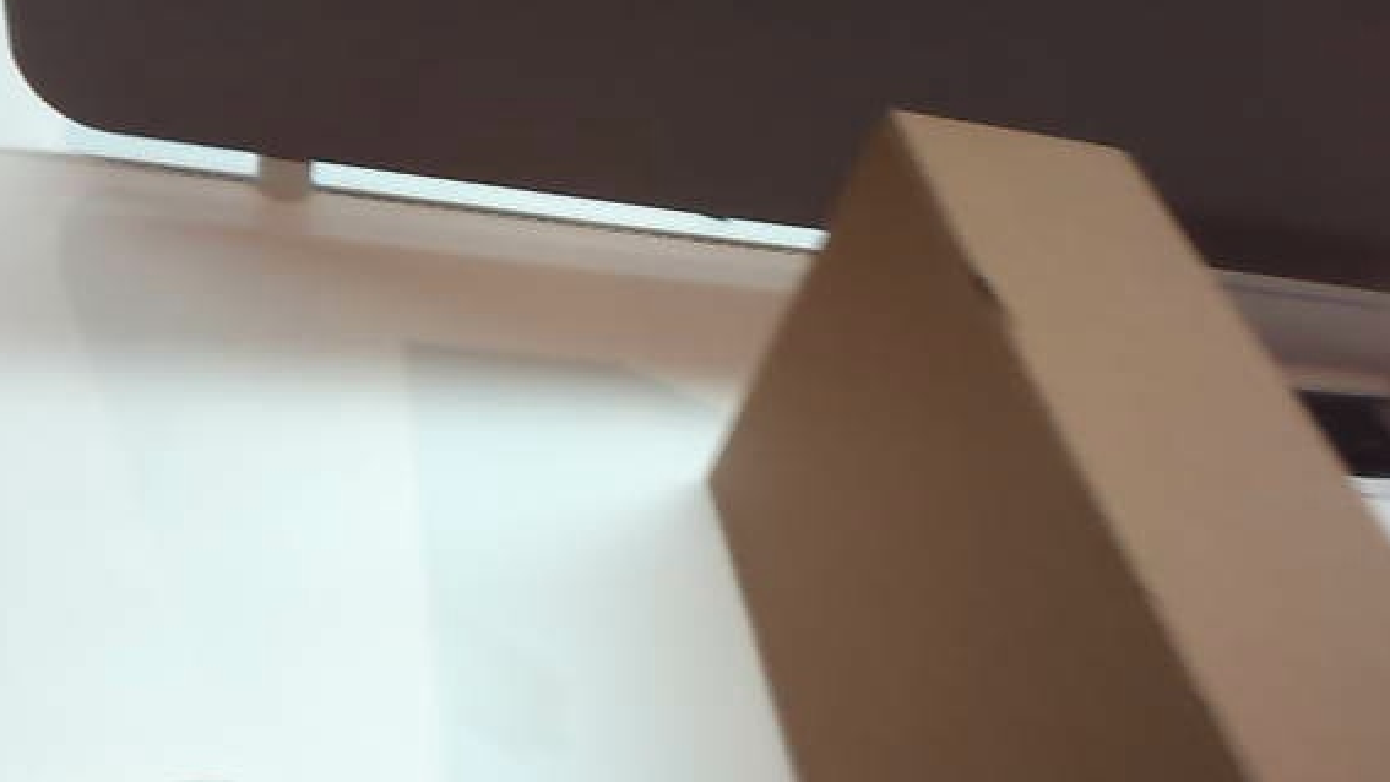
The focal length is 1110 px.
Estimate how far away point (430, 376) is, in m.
0.462
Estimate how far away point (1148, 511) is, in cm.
26.2
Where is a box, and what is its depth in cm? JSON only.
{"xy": [1057, 599], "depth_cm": 26.9}
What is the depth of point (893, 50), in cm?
48.9
